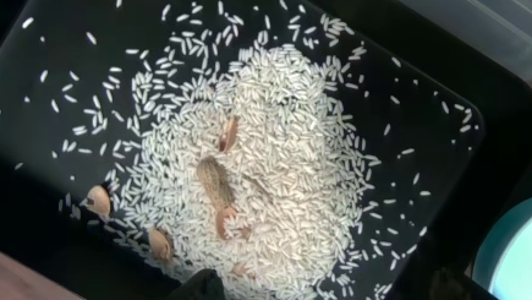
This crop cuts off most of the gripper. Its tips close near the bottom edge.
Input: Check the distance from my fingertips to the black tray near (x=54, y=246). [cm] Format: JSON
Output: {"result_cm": 16.3}
